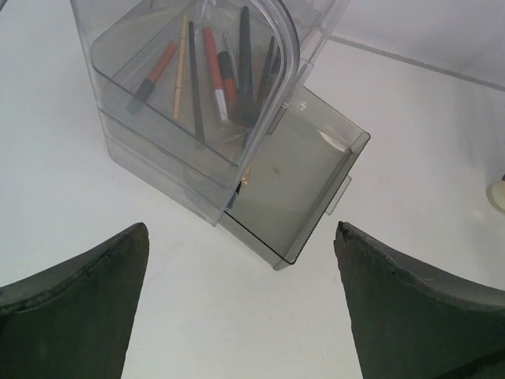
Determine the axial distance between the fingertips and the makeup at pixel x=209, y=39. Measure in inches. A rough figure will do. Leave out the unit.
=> 13
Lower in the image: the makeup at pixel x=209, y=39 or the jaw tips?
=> the jaw tips
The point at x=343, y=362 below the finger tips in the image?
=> yes
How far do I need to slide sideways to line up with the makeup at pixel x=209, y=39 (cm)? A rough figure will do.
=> 4 to the left
